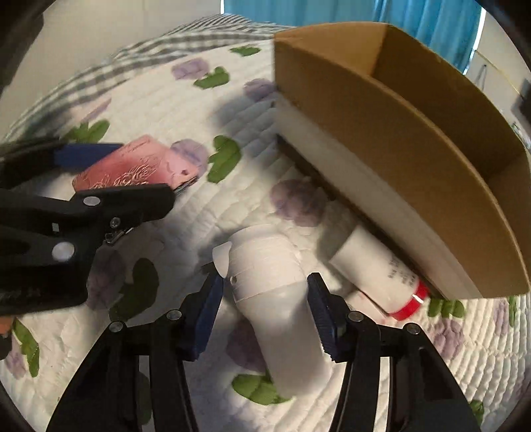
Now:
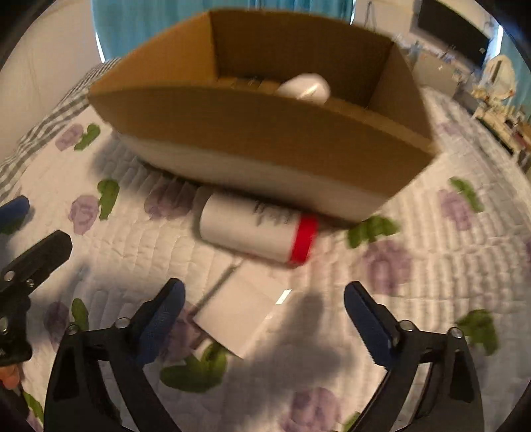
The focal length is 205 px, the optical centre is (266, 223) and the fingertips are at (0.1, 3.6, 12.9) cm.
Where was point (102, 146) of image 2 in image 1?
[228, 97]
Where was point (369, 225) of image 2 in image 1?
[447, 303]
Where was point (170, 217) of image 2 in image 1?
[298, 222]
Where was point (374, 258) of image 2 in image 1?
[442, 332]
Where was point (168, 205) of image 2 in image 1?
[298, 205]
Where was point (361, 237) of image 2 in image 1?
[438, 310]
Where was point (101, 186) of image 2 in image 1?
[218, 142]
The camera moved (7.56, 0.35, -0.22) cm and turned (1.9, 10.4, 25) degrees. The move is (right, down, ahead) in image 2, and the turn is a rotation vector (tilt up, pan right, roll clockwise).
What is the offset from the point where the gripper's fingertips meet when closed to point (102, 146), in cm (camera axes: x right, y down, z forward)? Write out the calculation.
Same point in image 1: (228, 97)
Lens distortion: too large to triangulate
Estimated depth: about 17.2 cm
Right of the camera: about -19.5 cm
Down from the camera: about -9.1 cm
Offset = (right, down, depth) - fingertips = (-19.5, -9.1, 17.2) - (0.1, 3.6, 12.9) = (-19.6, -12.7, 4.3) cm
Between the fingers? no
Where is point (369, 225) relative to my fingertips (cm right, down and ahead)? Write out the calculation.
Same point in image 1: (447, 303)
Lens distortion: too large to triangulate
Estimated depth: about 14.8 cm
Right of the camera: about 8.2 cm
Down from the camera: about 0.2 cm
Offset = (right, down, depth) - fingertips = (8.2, 0.2, 14.8) - (0.1, 3.6, 12.9) = (8.1, -3.4, 1.9) cm
Between the fingers? no
